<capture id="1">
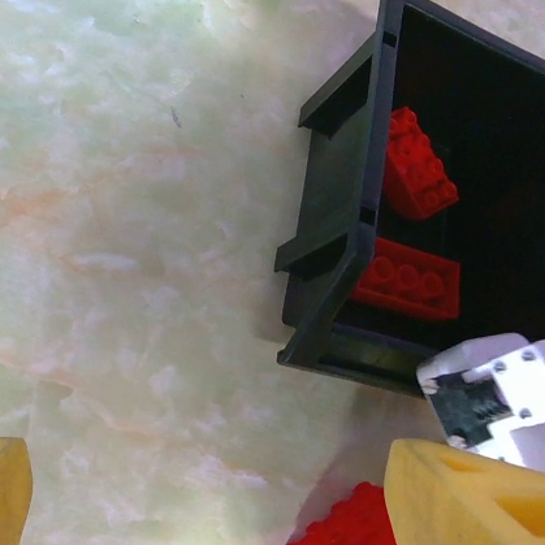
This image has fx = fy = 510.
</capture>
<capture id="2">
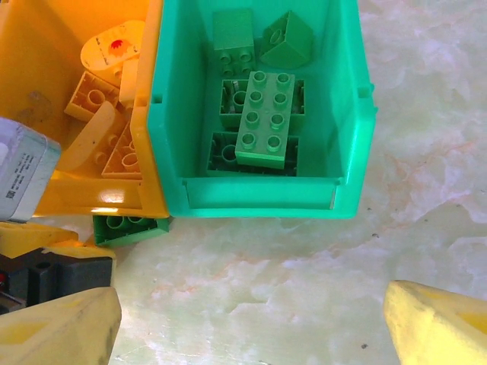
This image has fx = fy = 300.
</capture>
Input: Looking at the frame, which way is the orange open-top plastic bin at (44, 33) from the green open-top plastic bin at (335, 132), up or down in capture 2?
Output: Up
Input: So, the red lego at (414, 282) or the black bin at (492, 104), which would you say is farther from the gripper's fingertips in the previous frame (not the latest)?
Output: The black bin
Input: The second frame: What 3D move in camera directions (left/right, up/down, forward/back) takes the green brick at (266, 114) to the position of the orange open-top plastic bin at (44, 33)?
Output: 174mm to the left / 75mm up / 41mm forward
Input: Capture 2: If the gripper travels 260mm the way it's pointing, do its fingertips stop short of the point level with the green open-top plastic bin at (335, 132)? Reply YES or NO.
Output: NO
